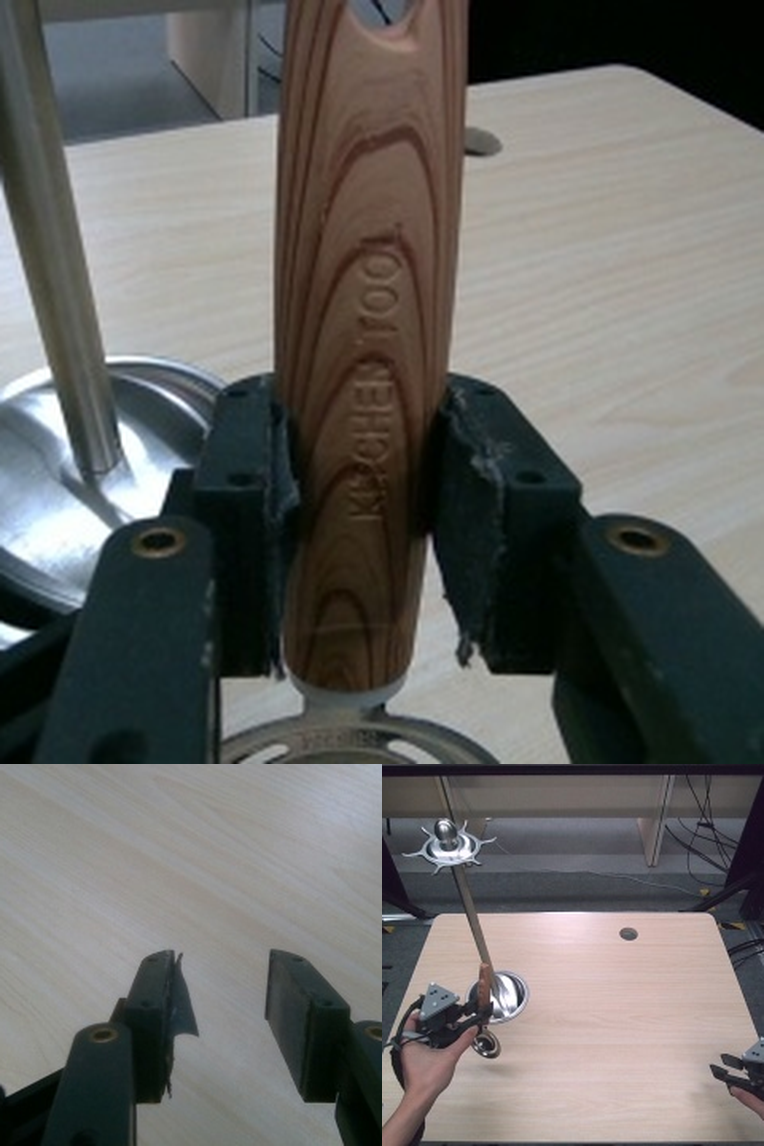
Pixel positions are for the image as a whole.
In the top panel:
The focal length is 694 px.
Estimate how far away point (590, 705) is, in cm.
7.1
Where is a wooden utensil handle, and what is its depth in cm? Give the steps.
Position in the image: (364, 319)
Edge pixels: (275, 343), (447, 348)
Span in the image = sqrt((447 - 275)^2 + (348 - 343)^2) = 172 px
True span: about 2.3 cm
Distance = focal length * true span / span in the image = 694 * 2.3 / 172 = 9.3 cm
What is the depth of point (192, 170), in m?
0.465
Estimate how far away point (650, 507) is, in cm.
30.3
